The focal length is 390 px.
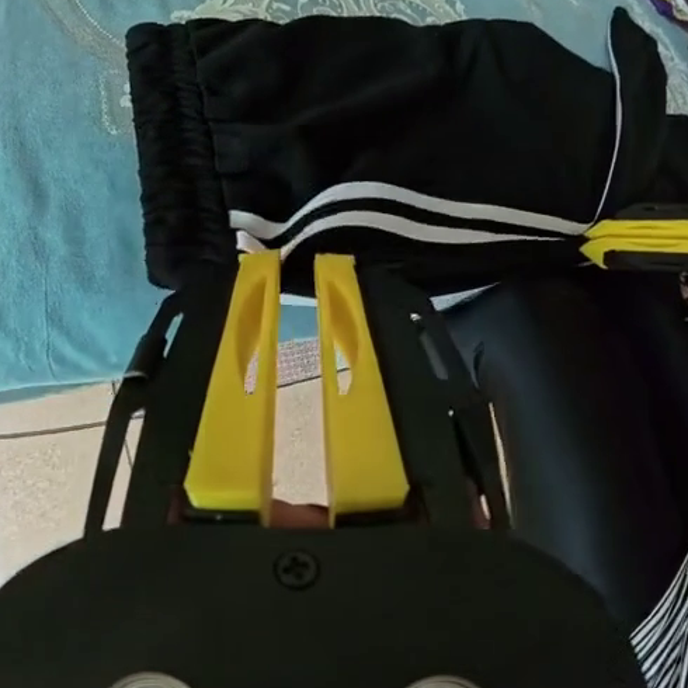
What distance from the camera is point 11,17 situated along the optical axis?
0.518 ft

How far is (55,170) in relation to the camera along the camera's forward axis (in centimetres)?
18.1

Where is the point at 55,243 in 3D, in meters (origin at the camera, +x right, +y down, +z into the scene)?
(-0.165, -0.052, 0.183)

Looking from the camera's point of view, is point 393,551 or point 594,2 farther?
point 594,2

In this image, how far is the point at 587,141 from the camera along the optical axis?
0.304m

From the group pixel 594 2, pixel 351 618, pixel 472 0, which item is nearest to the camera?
pixel 351 618

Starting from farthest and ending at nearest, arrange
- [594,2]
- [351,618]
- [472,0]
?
[594,2], [472,0], [351,618]

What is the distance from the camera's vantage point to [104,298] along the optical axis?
19.6 centimetres

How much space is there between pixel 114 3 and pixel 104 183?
160 mm

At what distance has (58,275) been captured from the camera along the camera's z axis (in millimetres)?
184

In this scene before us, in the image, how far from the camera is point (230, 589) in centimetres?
5.0

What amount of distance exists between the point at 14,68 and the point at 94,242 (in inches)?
6.15

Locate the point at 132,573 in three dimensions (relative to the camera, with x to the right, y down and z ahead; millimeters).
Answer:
(-30, 35, 49)

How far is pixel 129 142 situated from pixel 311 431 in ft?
2.054

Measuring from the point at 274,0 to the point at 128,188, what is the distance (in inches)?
7.81

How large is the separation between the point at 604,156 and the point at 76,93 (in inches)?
18.10

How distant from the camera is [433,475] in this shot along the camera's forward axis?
7.2 centimetres

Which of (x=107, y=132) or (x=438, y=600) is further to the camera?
(x=107, y=132)

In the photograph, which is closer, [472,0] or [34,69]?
[34,69]

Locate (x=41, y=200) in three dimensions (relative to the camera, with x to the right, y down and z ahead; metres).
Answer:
(-0.179, -0.079, 0.179)

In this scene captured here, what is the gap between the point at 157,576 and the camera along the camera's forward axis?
1.94 inches

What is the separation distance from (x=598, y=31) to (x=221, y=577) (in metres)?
0.691

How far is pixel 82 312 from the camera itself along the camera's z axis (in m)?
0.192
